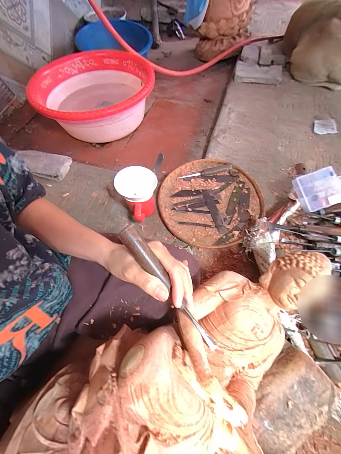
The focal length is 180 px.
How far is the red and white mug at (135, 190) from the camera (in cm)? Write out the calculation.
Edge pixels: (137, 165), (137, 222)
True size ≈ 14.5 cm
Size in pixels = 222 - 165 = 57 px
Distance from the camera = focal length × true size / size in pixels = 180 × 14.5 / 57 = 45.8 cm
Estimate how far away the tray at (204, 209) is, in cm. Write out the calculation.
Edge pixels: (157, 203), (264, 203)
True size ≈ 31.0 cm
Size in pixels = 264 - 157 = 107 px
Distance from the camera = focal length × true size / size in pixels = 180 × 31.0 / 107 = 52.1 cm
